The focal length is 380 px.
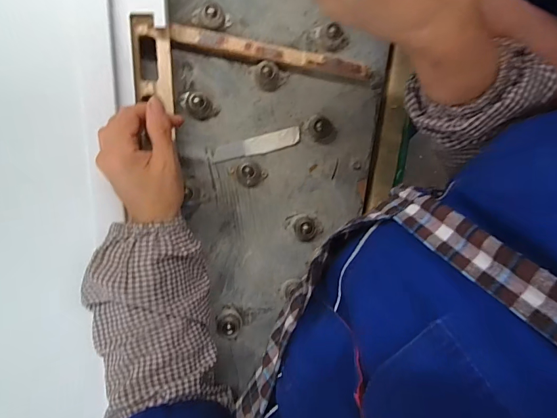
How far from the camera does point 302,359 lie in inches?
11.00

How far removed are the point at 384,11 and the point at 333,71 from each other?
0.199 m

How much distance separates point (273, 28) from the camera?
0.442 metres

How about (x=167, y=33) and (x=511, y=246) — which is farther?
(x=167, y=33)

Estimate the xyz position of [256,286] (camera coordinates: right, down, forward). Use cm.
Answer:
(-2.7, 9.4, 46.2)

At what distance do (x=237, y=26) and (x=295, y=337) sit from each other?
1.145 ft

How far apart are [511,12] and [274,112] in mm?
245

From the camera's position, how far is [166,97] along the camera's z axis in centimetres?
40.4

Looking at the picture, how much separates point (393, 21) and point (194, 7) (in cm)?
26.9

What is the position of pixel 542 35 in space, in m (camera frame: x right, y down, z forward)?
(0.208, -0.136, 0.298)

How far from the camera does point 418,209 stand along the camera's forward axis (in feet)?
0.931

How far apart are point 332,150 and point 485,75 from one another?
20.6 centimetres

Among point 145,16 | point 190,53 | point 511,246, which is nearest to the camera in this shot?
point 511,246

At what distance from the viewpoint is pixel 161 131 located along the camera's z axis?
0.325 meters

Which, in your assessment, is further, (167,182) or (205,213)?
(205,213)

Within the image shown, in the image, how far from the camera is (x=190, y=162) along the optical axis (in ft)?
1.466

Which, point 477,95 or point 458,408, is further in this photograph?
point 477,95

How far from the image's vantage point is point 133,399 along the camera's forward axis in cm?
33.6

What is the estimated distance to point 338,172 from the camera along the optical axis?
46.3cm

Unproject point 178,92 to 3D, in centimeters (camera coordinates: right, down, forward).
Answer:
(-11.5, -13.4, 43.8)

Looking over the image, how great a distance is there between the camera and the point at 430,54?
0.864 ft

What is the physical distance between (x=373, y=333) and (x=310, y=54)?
0.318 meters

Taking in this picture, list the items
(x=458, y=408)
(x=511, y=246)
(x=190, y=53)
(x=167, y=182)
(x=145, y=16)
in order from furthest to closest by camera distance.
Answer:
(x=190, y=53), (x=145, y=16), (x=167, y=182), (x=511, y=246), (x=458, y=408)
